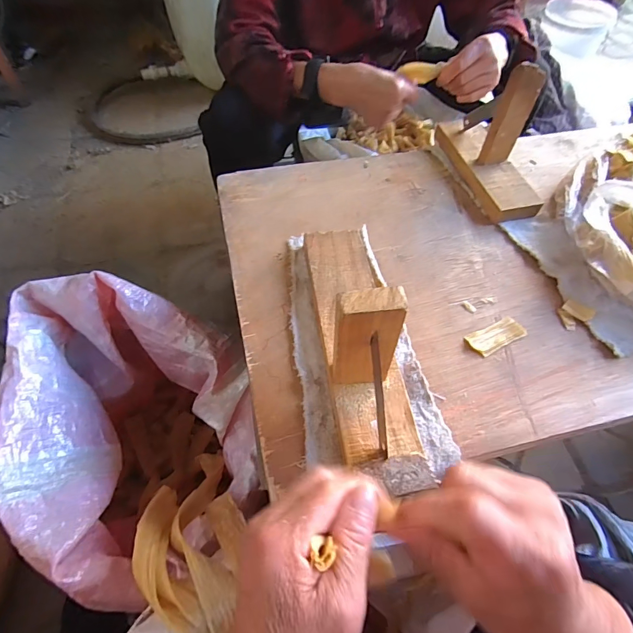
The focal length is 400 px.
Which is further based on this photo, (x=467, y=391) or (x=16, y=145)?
(x=16, y=145)

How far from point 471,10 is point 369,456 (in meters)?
0.804

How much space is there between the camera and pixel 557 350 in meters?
0.375

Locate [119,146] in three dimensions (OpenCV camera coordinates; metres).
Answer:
(-0.609, -0.524, 1.228)

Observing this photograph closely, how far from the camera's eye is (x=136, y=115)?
1.364 m

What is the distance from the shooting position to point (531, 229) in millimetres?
458

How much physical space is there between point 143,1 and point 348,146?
1.444 metres

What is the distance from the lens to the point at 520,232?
17.92 inches

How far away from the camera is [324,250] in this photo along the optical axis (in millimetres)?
401

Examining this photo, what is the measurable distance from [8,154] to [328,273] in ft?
4.383

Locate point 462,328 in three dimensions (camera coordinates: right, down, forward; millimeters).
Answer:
(141, 12, 385)

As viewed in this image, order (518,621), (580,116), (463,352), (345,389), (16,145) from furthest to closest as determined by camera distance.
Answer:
(16,145) → (580,116) → (463,352) → (345,389) → (518,621)

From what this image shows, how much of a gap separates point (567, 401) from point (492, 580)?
0.211 metres

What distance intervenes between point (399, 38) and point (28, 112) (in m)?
1.292

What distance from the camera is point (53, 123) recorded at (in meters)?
1.289

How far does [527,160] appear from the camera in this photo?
538mm

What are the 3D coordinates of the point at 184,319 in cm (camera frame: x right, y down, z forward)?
(-15.6, 0.3, 46.9)

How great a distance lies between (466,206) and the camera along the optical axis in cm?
48.6

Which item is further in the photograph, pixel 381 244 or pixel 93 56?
pixel 93 56

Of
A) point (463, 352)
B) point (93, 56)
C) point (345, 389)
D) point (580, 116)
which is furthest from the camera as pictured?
point (93, 56)

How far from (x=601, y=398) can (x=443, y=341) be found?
0.463 feet

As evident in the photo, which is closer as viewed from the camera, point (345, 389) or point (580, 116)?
point (345, 389)

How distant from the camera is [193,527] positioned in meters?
0.385
